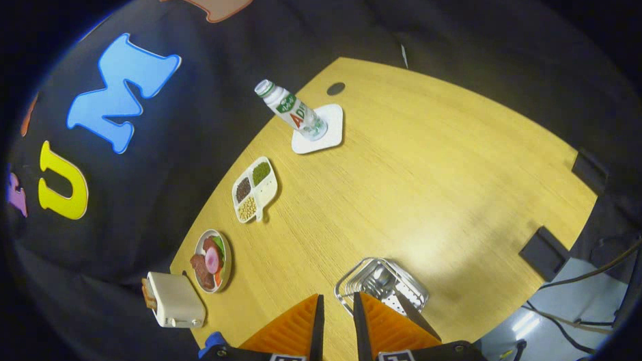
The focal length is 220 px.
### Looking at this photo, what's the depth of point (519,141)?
Close to 27.3 centimetres.

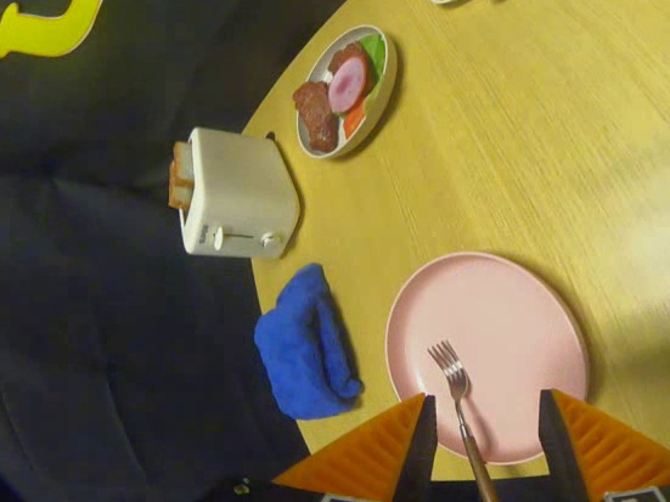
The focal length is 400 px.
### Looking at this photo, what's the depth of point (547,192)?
Close to 27.2 centimetres.

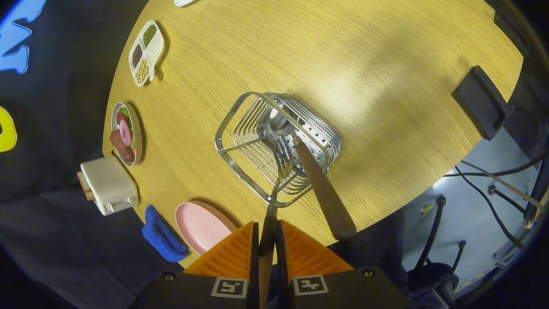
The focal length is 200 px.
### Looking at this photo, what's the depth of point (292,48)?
Close to 23.2 centimetres.

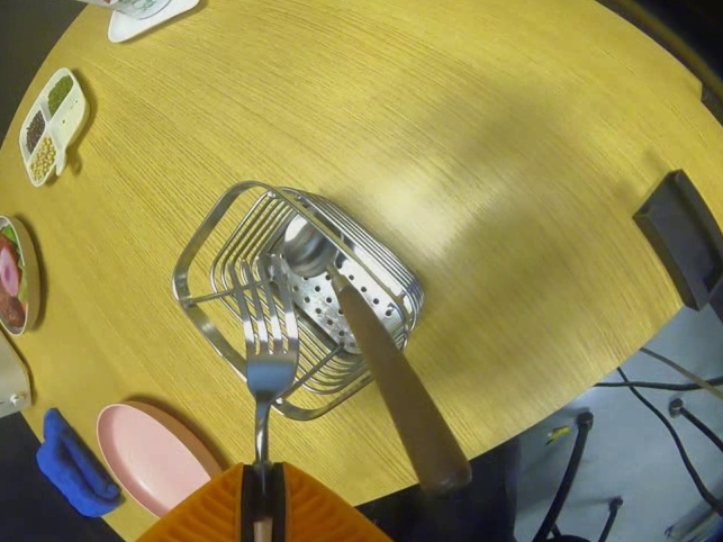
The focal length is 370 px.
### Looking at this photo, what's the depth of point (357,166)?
Close to 23.8 centimetres.

